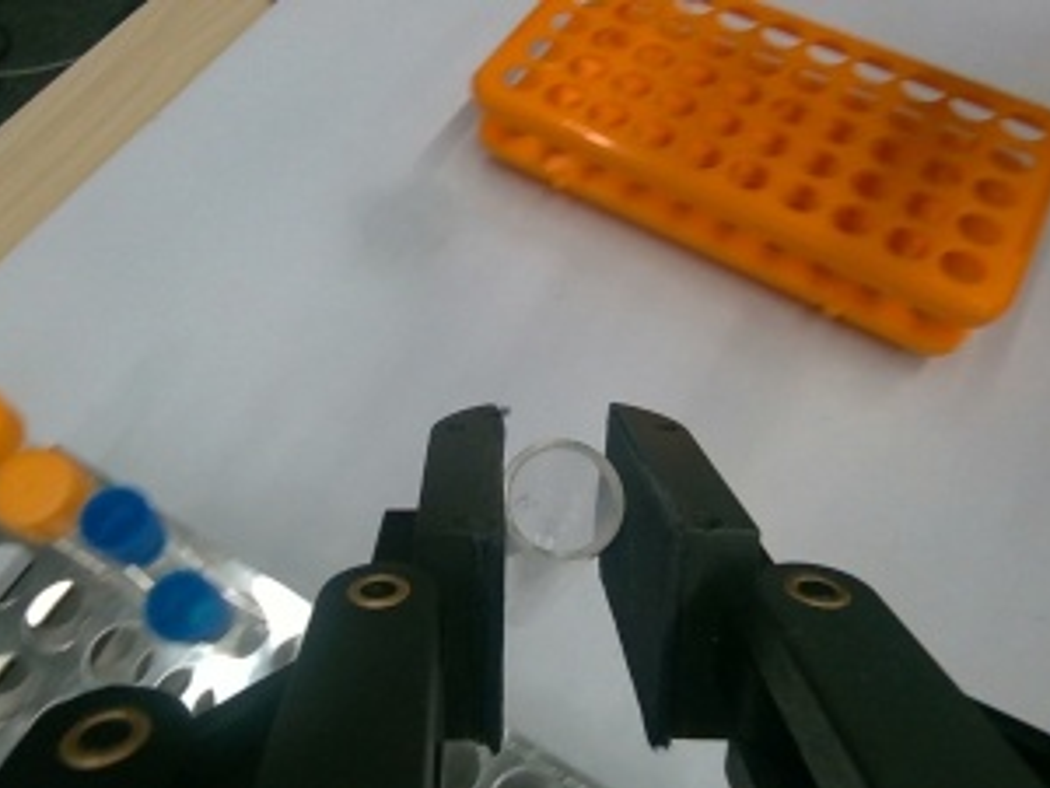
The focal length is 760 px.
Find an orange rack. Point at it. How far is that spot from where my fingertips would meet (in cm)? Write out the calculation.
Where the fingertips would meet: pixel (547, 471), depth ≈ 11.4 cm
Orange rack: pixel (845, 169), depth ≈ 31.7 cm
Forward = object depth − fingertip depth = 31.7 − 11.4 = 20.3 cm
Right of the fingertips ≈ 14.2 cm
Down from the fingertips ≈ -11.3 cm
Straight-line distance = √(forward² + right² + down²) = √(20.3² + 14.2² + (-11.3)²) = 27.2 cm
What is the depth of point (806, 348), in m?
0.335
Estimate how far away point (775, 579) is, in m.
0.074
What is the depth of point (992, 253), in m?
0.296
